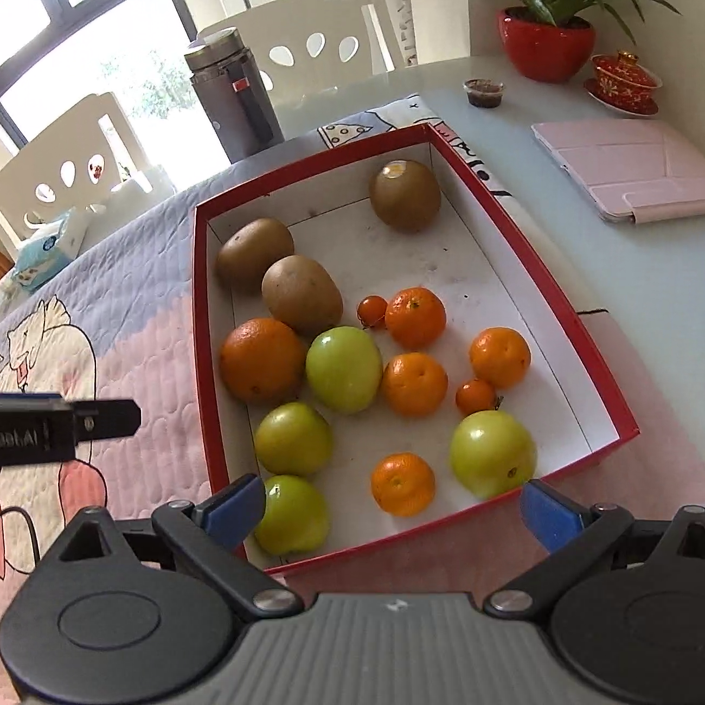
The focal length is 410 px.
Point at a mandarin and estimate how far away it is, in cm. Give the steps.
Position in the image: (402, 484)
Opposite edges: (370, 485), (436, 485)
Span in the image = 436 - 370 = 66 px
True span ≈ 3.7 cm
Depth = focal length · true span / span in the image = 410 · 3.7 / 66 = 23.0 cm
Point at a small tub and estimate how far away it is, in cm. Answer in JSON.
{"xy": [483, 91], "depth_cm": 42.7}
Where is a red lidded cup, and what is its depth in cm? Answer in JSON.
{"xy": [624, 81], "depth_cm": 36.4}
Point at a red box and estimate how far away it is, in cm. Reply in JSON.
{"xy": [198, 303], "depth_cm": 25.7}
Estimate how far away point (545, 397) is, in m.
0.258
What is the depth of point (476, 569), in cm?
21.7
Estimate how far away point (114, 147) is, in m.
0.516
